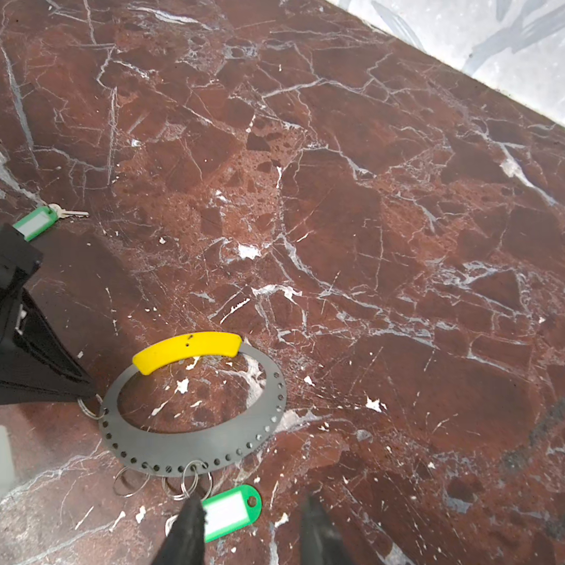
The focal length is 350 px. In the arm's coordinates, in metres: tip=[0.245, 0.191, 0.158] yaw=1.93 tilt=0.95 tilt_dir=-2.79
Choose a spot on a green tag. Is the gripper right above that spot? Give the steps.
Green tag: at (231, 513)
Where the gripper would land: (241, 510)
Offset right in the image: about -0.007 m
Offset up in the image: about -0.001 m
Image right, in the arm's axes = (cos(yaw), sin(yaw)) = (cos(1.93), sin(1.93)) = (-0.352, 0.936)
Image up, in the arm's axes = (-sin(yaw), cos(yaw)) = (-0.936, -0.352)
Move = offset right * image right + offset up * image up = -0.007 * (-0.352, 0.936) + (-0.001) * (-0.936, -0.352) = (0.003, -0.006) m
Target = tip + move = (0.245, 0.191) + (0.003, -0.006) = (0.248, 0.185) m
Distance to move = sqrt(0.003^2 + (-0.006)^2) = 0.007 m
Lined up (within 0.02 m)? 0.007 < 0.02, so yes
